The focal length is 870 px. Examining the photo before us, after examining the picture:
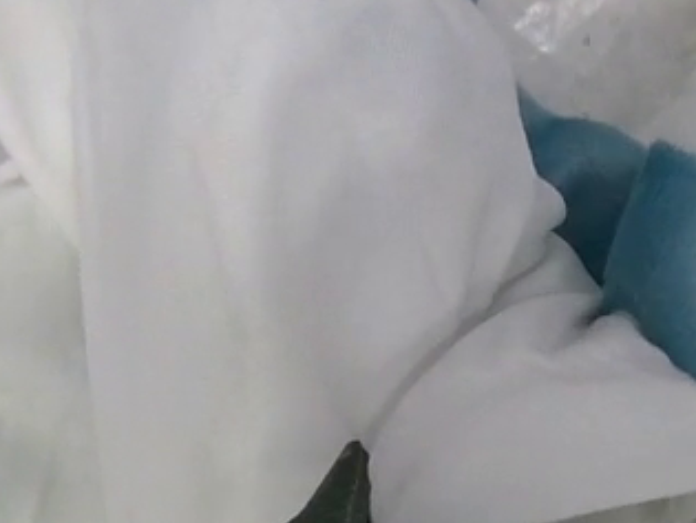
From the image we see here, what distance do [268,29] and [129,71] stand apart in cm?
3.2

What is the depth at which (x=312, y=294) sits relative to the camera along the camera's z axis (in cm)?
14.8

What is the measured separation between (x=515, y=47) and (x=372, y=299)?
0.103m

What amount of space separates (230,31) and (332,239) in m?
0.040

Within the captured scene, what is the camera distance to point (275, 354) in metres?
0.151

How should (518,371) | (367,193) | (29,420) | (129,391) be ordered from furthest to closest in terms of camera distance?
(29,420), (129,391), (367,193), (518,371)

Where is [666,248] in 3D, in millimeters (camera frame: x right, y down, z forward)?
(61, -3, 162)

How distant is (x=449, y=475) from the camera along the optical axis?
0.110m

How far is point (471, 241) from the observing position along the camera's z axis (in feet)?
0.487

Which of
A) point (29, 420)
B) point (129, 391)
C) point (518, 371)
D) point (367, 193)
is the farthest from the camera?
point (29, 420)

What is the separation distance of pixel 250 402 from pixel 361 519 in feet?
0.177

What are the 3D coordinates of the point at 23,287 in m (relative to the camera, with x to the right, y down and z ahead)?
(-0.072, 0.006, 0.201)

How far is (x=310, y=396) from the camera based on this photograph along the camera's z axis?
147mm

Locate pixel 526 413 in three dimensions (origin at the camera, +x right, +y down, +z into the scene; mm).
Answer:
(25, 21, 118)

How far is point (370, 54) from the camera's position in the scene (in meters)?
0.152

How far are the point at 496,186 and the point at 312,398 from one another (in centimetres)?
4.9

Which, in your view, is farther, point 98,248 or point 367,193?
point 98,248

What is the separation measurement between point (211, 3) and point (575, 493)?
105 millimetres

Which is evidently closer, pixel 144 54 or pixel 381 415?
pixel 381 415

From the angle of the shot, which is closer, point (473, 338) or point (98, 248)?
point (473, 338)

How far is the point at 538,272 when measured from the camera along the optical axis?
6.26 inches

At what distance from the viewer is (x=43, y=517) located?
0.674 ft

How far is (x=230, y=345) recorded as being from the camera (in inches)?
6.15
